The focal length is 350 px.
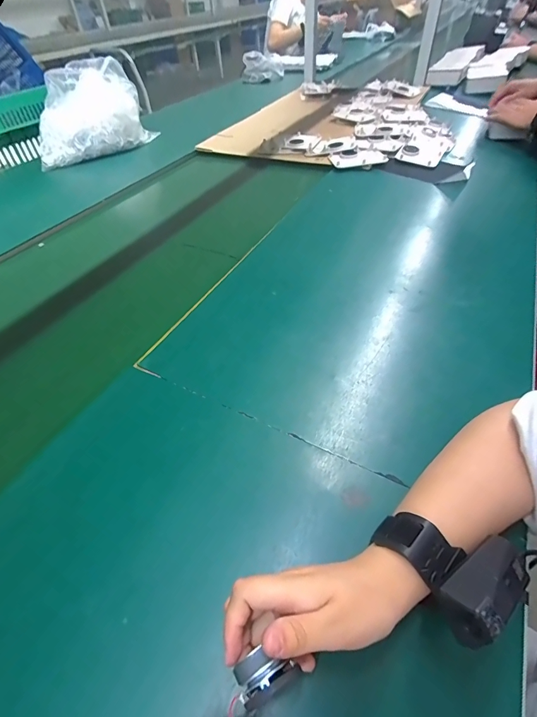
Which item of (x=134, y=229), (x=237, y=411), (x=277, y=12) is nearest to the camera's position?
(x=237, y=411)

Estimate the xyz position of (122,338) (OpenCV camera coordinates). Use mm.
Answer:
(-272, -37, 658)

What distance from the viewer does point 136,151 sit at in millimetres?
1006

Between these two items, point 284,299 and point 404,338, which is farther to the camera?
point 284,299

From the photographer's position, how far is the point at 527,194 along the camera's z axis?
72.1 cm

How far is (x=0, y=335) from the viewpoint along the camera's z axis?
560 mm

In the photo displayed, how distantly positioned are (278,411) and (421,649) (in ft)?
0.752

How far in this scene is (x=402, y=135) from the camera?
891 mm

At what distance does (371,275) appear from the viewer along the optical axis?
565 mm

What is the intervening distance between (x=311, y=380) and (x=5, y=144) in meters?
1.070

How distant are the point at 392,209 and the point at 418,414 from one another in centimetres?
48.8

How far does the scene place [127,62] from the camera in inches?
81.05

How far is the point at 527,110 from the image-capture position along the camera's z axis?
85.7 cm

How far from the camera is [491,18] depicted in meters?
1.588

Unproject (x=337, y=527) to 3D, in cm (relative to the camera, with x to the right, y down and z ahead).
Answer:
(6.1, 15.0, 31.5)

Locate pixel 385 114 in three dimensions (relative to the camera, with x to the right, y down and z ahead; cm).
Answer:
(34.0, -71.1, 103.0)

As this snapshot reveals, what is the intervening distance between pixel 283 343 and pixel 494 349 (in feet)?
0.878

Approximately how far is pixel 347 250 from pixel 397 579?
0.510 metres

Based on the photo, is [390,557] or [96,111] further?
[96,111]

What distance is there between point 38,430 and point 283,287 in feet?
1.379

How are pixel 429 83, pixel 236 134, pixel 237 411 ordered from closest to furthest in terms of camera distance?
pixel 237 411, pixel 236 134, pixel 429 83

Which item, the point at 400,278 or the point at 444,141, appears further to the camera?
the point at 444,141

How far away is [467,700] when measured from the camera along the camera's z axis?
247 mm
